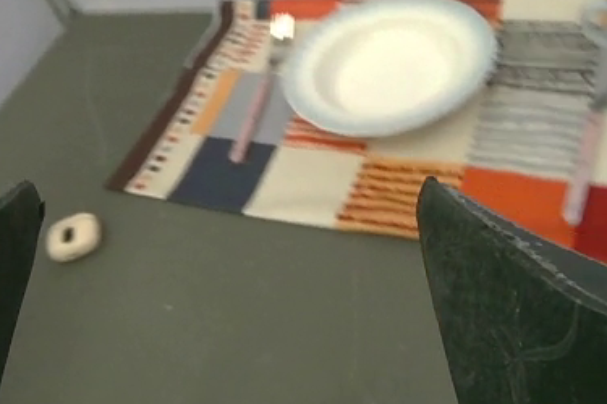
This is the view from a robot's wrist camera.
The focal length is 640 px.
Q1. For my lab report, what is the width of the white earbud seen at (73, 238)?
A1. About 5.4cm

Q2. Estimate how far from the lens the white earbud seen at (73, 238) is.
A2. About 62.1cm

